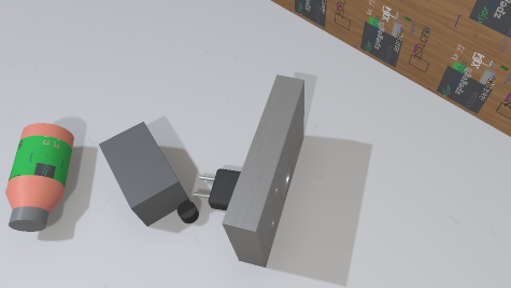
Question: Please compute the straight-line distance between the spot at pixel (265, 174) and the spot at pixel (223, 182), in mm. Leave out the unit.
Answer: 98

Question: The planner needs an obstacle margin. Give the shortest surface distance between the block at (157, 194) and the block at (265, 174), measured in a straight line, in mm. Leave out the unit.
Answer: 68

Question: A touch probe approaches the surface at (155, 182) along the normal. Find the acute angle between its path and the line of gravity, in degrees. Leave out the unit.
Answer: 0

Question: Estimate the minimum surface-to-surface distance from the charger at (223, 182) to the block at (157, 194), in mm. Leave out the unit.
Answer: 5

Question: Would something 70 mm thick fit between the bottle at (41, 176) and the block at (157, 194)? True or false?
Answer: False.

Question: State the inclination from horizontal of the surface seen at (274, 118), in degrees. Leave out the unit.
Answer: 0

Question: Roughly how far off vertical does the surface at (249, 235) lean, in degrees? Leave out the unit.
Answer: 1

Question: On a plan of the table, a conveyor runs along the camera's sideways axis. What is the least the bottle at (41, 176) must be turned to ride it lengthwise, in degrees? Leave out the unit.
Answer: 86

